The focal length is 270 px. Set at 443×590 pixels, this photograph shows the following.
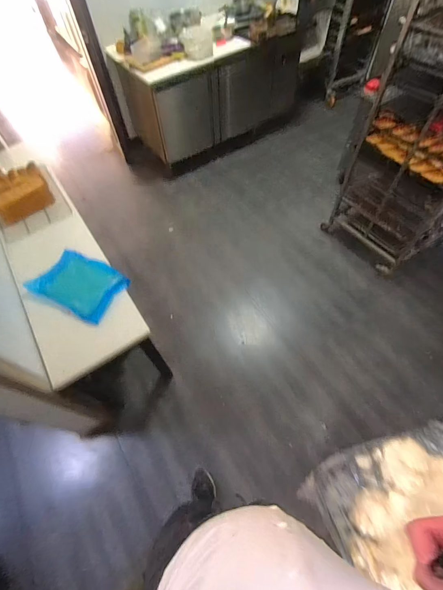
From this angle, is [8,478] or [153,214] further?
[153,214]

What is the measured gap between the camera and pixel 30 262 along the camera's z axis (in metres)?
1.548

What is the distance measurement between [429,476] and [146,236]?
8.448 ft

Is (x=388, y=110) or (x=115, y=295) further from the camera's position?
(x=388, y=110)

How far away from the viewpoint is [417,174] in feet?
5.633

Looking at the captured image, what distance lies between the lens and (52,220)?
5.683 ft

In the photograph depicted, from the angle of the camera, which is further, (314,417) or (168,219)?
(168,219)

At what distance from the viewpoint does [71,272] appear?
136.9 cm

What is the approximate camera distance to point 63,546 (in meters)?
1.190

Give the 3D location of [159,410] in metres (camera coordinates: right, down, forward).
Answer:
(-0.408, 0.759, 1.704)

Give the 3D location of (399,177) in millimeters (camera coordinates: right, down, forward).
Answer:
(1070, -697, 1800)

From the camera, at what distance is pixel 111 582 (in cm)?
108.7

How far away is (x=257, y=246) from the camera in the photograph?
8.131 feet

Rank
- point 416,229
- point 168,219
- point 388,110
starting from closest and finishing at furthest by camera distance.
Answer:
1. point 388,110
2. point 416,229
3. point 168,219

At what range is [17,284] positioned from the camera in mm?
1419

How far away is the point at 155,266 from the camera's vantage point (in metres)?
2.523

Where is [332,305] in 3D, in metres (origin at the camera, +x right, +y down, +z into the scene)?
(0.824, 0.095, 2.088)

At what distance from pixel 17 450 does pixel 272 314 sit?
1864 millimetres

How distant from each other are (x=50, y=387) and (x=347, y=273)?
7.131 feet

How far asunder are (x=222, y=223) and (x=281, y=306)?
1.158m

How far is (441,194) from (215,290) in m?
1.508

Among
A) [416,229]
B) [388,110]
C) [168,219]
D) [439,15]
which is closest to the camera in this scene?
[439,15]

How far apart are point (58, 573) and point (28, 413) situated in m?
0.875
